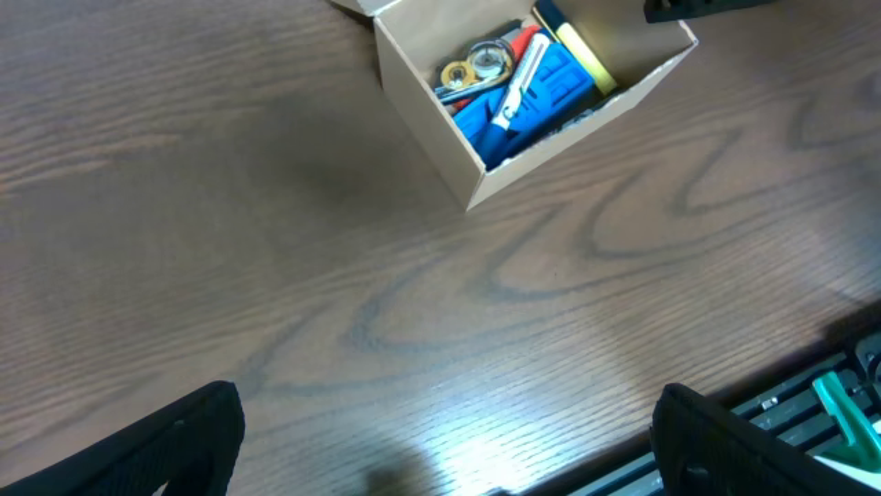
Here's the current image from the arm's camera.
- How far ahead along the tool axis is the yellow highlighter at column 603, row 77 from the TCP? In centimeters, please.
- around 36.1 cm
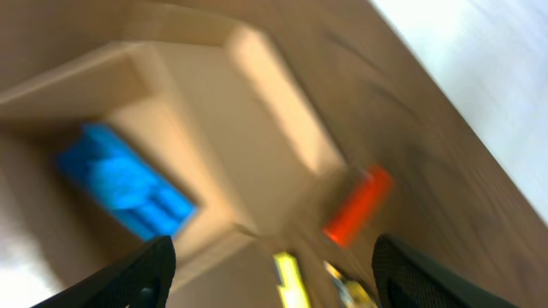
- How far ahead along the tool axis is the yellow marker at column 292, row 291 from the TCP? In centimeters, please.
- around 14.1 cm
